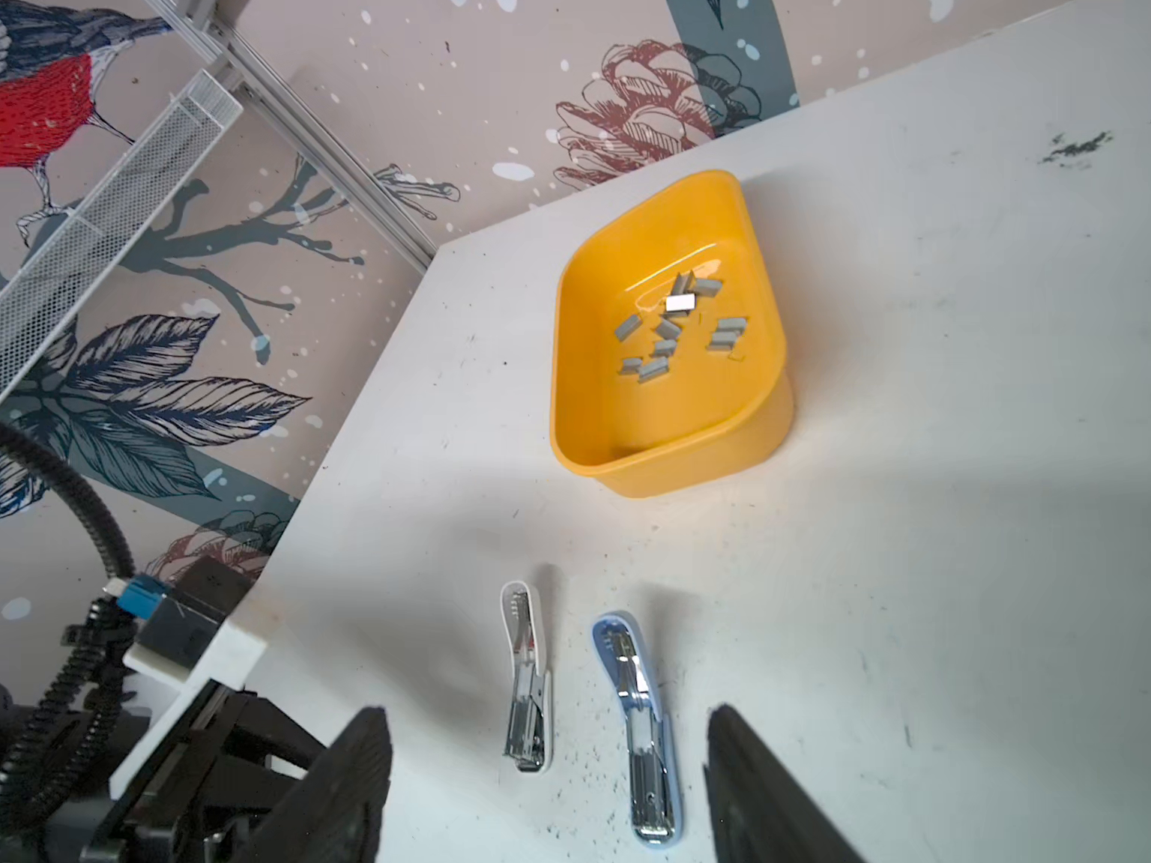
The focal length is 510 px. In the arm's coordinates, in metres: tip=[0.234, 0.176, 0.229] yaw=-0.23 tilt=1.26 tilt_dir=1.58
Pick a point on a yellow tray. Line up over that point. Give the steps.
Yellow tray: at (611, 419)
Going straight down, the gripper lands at: (827, 832)
Gap right in the picture ≈ -0.072 m
Gap up in the picture ≈ 0.265 m
Picture right, in the arm's axes = (cos(yaw), sin(yaw)) = (cos(-0.23), sin(-0.23)) = (0.974, -0.228)
Picture up, in the arm's axes = (-sin(yaw), cos(yaw)) = (0.228, 0.974)
Move = gap right × picture right + gap up × picture up = -0.072 × (0.974, -0.228) + 0.265 × (0.228, 0.974) = (-0.010, 0.275) m
Target = tip + move = (0.234, 0.176) + (-0.010, 0.275) = (0.224, 0.451) m
Length of the move = √((-0.010)² + 0.275²) = 0.275 m
Lined up before moving (within 0.02 m)? 0.275 ≥ 0.02, so no
